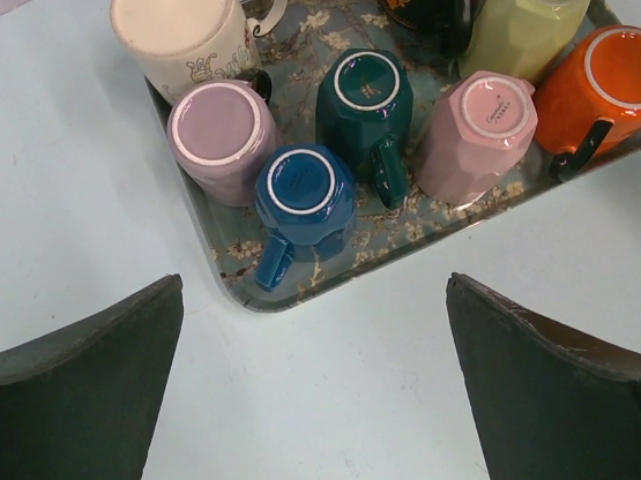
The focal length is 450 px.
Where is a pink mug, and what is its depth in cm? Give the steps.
Location: (481, 128)
Endpoints: (430, 119), (521, 156)
Size in the image = √((521 - 430)² + (156 - 119)²) = 98 px
Physical size ≈ 7.1 cm
Distance = focal length × physical size / size in the image = 450 × 7.1 / 98 = 32.6 cm
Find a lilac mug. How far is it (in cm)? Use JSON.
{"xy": [224, 135], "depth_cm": 35.0}
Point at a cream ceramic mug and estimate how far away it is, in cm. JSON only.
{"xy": [178, 16], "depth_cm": 34.9}
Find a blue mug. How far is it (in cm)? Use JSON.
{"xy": [306, 204], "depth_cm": 30.8}
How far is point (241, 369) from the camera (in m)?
0.397
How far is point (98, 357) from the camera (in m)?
0.093
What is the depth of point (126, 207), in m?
0.436
